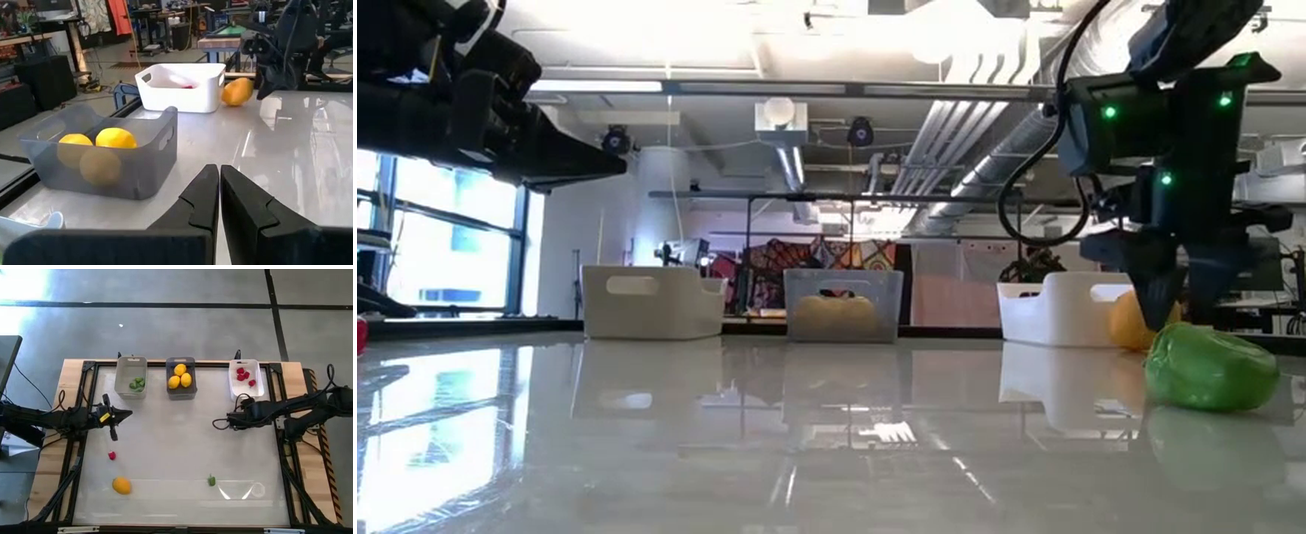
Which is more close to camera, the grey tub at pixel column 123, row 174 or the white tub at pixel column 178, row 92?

the grey tub

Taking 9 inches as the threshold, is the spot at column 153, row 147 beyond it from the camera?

yes

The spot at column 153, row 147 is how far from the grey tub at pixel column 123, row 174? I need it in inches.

2.0 inches

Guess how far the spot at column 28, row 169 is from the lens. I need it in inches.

16.1 inches

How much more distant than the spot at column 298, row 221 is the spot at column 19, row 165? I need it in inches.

83.8 inches

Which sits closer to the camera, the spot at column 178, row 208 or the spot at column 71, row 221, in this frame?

the spot at column 178, row 208

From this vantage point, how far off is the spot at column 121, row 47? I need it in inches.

221.0 inches

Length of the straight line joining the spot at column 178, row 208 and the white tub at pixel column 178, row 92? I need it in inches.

19.7 inches

